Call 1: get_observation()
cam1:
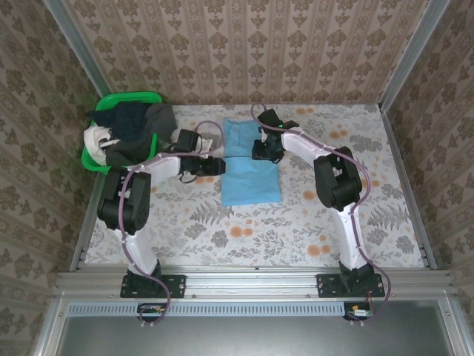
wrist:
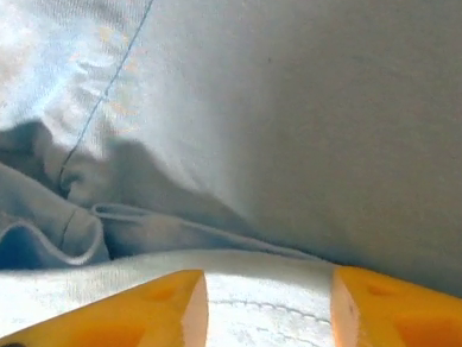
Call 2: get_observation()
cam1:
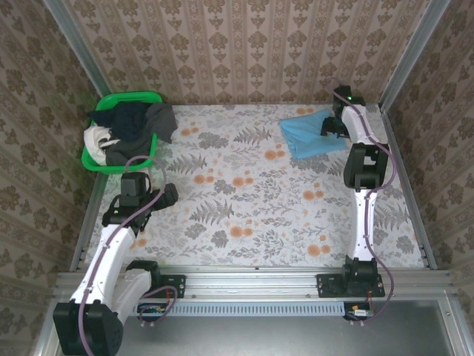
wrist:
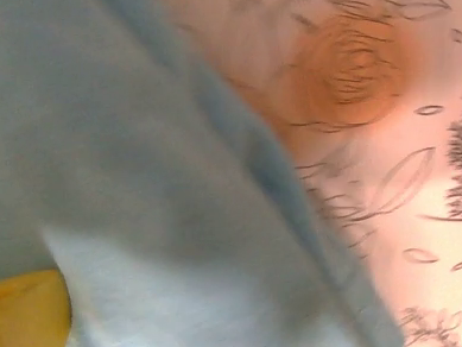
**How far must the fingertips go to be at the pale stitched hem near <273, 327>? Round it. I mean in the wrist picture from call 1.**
2 centimetres

